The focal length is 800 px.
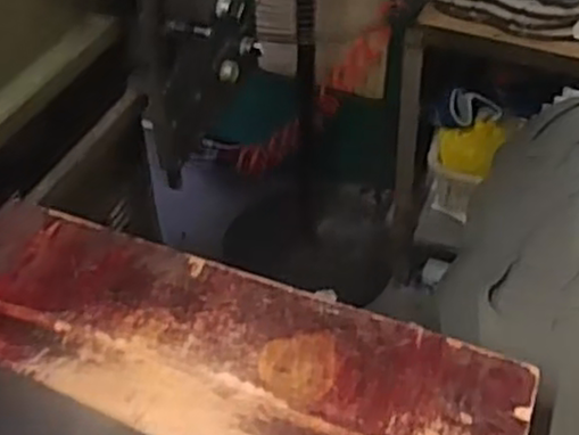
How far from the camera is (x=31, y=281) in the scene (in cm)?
73.5

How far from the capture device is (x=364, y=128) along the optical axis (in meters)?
2.01

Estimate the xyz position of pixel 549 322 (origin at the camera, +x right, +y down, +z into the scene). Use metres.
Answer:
(0.260, 0.104, 0.795)

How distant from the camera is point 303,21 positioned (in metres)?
1.52

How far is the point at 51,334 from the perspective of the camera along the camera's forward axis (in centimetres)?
69.3

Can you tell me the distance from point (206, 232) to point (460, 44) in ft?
2.56

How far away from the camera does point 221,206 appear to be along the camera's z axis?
2.09m

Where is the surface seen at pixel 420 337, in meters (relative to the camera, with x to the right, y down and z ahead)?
(0.112, 0.101, 0.685)

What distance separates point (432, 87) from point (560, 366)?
1192 mm

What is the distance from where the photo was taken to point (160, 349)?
0.68 m

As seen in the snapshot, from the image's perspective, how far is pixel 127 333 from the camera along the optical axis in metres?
0.69

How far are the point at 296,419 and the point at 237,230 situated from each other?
1.37m

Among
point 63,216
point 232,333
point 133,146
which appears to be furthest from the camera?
point 133,146

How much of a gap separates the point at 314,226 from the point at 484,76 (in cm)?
54.9

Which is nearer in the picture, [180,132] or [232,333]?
[232,333]

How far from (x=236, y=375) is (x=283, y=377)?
1.53 inches

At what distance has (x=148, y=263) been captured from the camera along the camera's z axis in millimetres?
744

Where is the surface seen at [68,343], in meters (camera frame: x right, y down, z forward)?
(-0.183, 0.103, 0.688)

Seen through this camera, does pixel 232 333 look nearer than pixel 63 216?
Yes

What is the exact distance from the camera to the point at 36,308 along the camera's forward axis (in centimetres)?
71.2

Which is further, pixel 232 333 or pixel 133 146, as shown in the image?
pixel 133 146

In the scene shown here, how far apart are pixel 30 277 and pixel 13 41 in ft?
0.73

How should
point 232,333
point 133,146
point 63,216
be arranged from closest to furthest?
point 232,333
point 63,216
point 133,146
